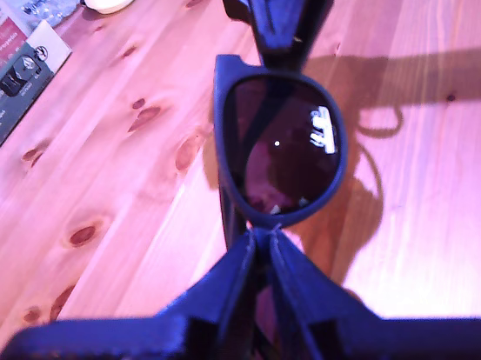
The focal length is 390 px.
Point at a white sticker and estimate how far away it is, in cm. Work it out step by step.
Location: (324, 129)
Opposite edges: (318, 108), (323, 147)
Apparent size = √((323 − 318)² + (147 − 108)²) = 39 px
Actual size ≈ 1.5 cm
Depth = focal length × actual size ÷ apparent size = 390 × 1.5 ÷ 39 = 15.0 cm
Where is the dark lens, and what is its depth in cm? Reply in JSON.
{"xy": [278, 143], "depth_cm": 13.8}
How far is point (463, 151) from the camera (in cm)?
26.7
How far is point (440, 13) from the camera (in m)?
0.35
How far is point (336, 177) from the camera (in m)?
0.14
